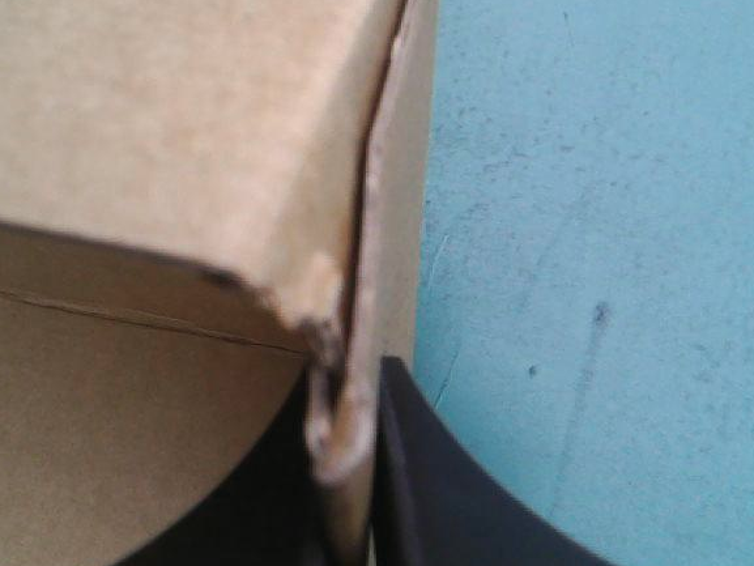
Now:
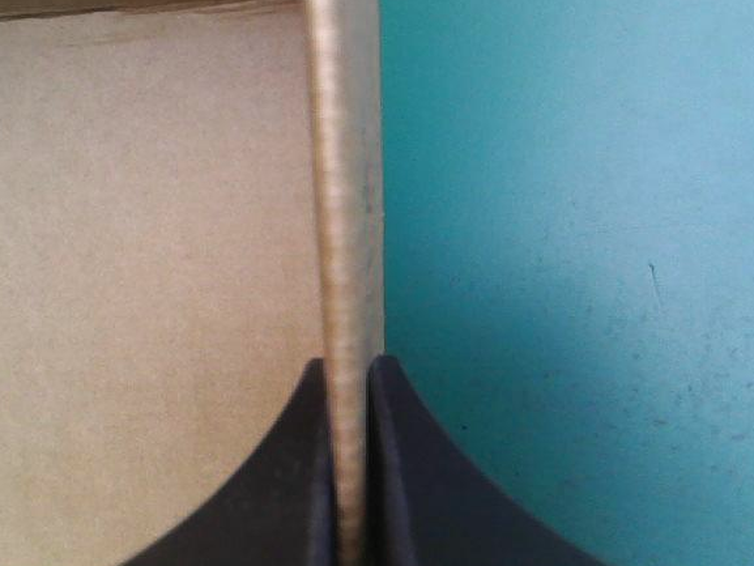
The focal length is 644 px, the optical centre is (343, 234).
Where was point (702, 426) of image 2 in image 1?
[606, 150]
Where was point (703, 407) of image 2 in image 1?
[608, 133]
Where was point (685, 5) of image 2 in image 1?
out of view
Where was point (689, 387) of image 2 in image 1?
[597, 117]
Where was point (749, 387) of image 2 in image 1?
[649, 115]
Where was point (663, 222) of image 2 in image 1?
out of view
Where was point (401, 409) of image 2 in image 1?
on the gripper
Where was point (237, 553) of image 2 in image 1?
on the gripper
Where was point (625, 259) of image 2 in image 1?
[544, 6]
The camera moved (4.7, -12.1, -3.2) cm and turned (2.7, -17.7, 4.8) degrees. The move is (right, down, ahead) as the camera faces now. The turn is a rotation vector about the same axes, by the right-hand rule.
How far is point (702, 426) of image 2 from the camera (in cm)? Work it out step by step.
In image 1: (606, 150)
Lens distortion: small
Without the rotation = (606, 150) rotated by (-2.7, 17.7, -4.8) degrees = (869, 132)
Parallax in y = 132 - 426 = -294 px
Pixels from centre = 132 - 234 = -102 px
Depth = (focal length * move down - pixels from centre * move ahead) / parallax = (644 * (-12.1) - (-102) * (-3.2)) / (-294) = (-7792.4 - 326.4) / (-294) = -8118.8 / (-294) = 27.6 cm
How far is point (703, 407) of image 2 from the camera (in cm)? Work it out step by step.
In image 1: (608, 133)
Lens distortion: small
Without the rotation = (608, 133) rotated by (-2.7, 17.7, -4.8) degrees = (870, 111)
Parallax in y = 111 - 407 = -296 px
Pixels from centre = 111 - 234 = -123 px
Depth = (focal length * move down - pixels from centre * move ahead) / parallax = (644 * (-12.1) - (-123) * (-3.2)) / (-296) = (-7792.4 - 393.6) / (-296) = -8186 / (-296) = 27.7 cm
